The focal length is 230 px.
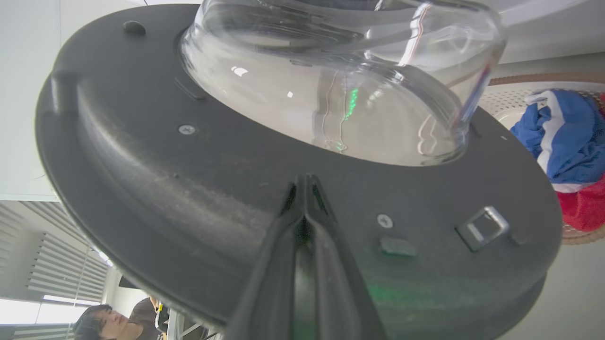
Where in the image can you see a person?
(102, 321)

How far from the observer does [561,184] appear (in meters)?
0.333

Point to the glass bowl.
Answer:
(341, 80)

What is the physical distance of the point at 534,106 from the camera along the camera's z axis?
0.373 m
